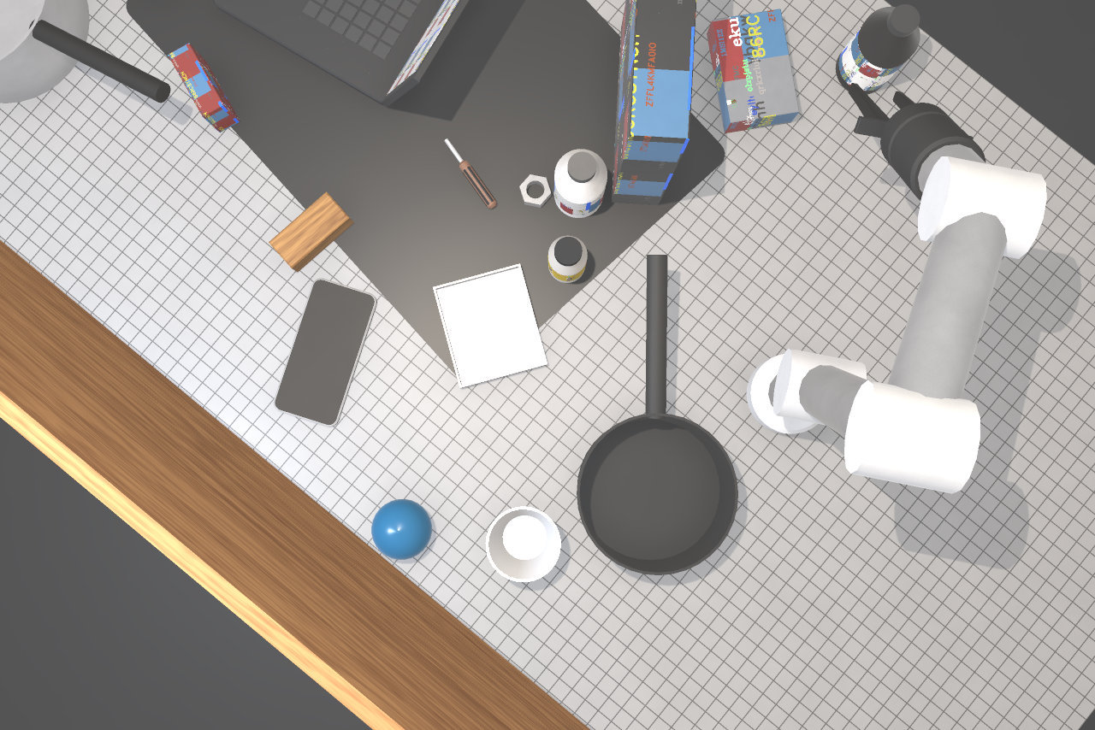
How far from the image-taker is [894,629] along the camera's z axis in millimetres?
1252

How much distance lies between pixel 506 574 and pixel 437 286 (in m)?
0.333

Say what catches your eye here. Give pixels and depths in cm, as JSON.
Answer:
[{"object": "screwdriver", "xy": [474, 179], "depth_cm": 127.1}]

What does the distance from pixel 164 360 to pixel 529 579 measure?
1.604ft

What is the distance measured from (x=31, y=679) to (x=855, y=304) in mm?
1544

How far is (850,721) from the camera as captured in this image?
4.086ft

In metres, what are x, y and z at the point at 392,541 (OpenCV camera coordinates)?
(-0.167, 0.190, 1.194)

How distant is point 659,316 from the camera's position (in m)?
1.159

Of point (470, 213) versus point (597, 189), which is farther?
point (470, 213)

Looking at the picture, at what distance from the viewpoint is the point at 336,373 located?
1262mm

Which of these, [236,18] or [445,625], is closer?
[236,18]

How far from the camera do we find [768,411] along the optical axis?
1232 mm

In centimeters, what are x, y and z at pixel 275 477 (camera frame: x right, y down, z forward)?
(-41.9, 17.3, 170.7)

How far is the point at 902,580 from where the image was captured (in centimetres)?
125.5

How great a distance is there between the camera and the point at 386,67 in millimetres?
1279

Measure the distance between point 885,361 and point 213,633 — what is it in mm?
1270

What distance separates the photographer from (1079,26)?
200.3 centimetres
